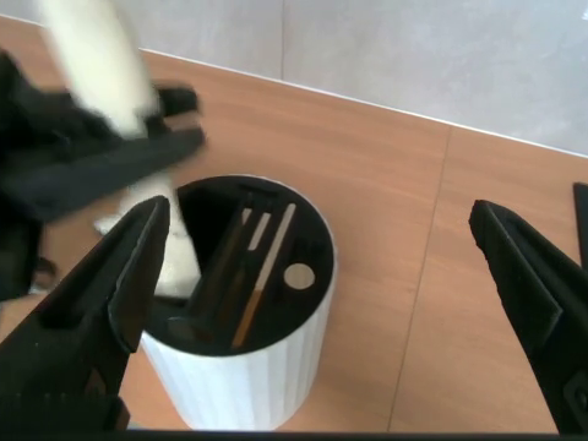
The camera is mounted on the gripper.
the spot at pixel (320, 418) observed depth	399 millimetres
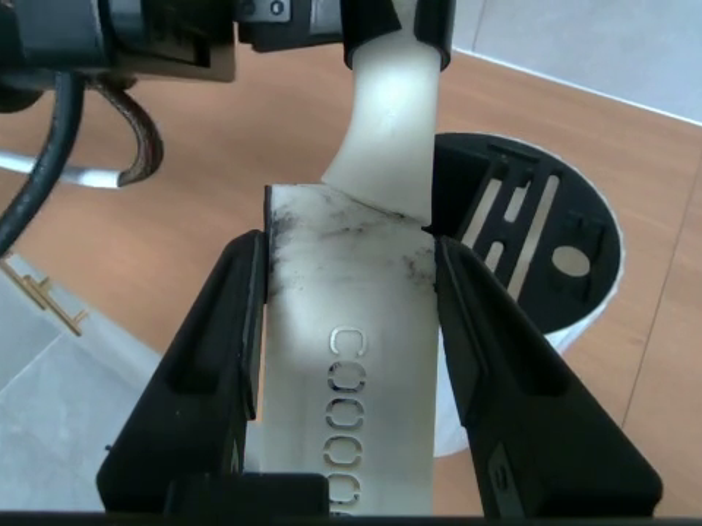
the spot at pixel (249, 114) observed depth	655 millimetres
